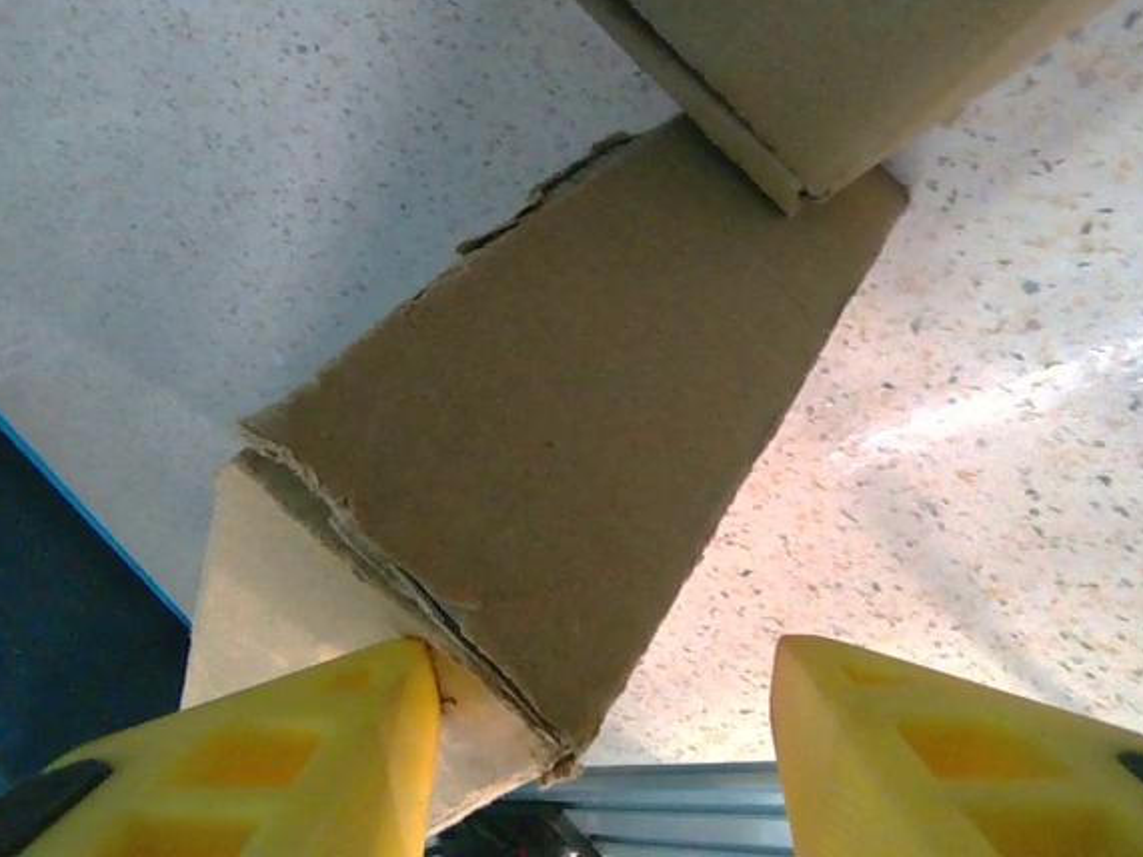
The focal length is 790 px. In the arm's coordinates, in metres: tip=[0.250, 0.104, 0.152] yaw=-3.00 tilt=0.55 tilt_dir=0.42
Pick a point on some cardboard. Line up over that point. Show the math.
Cardboard: at (817, 31)
Spot straight below the gripper: (607, 675)
Gap right in the image: about -0.011 m (as if seen from straight overhead; perspective puts the point's pixel right of the landing spot)
Gap up in the image: about 0.056 m
Image right, in the arm's axes = (cos(yaw), sin(yaw)) = (cos(-3.00), sin(-3.00)) = (-0.990, -0.141)
Image up, in the arm's axes = (-sin(yaw), cos(yaw)) = (0.141, -0.990)
Move = gap right * image right + gap up * image up = -0.011 * (-0.990, -0.141) + 0.056 * (0.141, -0.990) = (0.019, -0.054) m
New position = tip + move = (0.250, 0.104) + (0.019, -0.054) = (0.269, 0.050) m
Distance to move = sqrt(0.019^2 + (-0.054)^2) = 0.057 m
Already lined up (within 0.02 m)? 0.057 >= 0.02, so no
